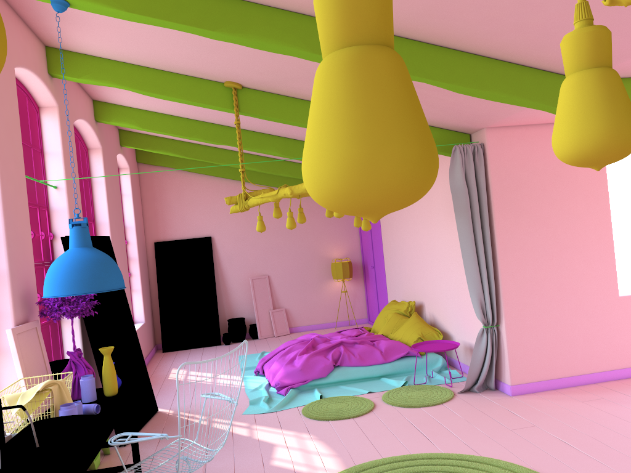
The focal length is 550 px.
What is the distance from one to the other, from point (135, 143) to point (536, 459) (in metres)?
7.75

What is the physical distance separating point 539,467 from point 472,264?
7.73ft

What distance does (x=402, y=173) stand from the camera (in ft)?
1.19

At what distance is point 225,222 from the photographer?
37.5 ft

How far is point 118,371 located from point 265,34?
3.93 m

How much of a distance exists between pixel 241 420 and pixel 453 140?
3948 millimetres

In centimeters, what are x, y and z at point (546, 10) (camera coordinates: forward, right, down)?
(334, 141, -142)

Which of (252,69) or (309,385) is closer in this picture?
(252,69)

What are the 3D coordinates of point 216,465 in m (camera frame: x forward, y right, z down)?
(4.83, -0.87, 1.97)

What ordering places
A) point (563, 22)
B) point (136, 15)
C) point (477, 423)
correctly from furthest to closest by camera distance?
1. point (477, 423)
2. point (136, 15)
3. point (563, 22)

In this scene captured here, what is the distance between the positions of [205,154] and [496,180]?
17.6 ft

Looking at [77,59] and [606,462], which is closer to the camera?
[606,462]

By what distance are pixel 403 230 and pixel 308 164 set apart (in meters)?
8.68

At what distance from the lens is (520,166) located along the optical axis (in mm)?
5995

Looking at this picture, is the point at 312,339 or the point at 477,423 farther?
the point at 312,339

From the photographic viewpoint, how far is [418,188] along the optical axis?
0.38 meters

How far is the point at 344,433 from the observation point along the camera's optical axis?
5291 mm

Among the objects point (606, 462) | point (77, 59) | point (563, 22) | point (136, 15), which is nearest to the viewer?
point (563, 22)

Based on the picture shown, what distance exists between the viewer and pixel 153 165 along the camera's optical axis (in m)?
11.2

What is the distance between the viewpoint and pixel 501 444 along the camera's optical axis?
4672 millimetres

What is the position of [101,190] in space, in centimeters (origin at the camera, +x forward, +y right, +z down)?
(782, -306, -75)

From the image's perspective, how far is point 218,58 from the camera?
509 cm

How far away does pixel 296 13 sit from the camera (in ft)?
12.8
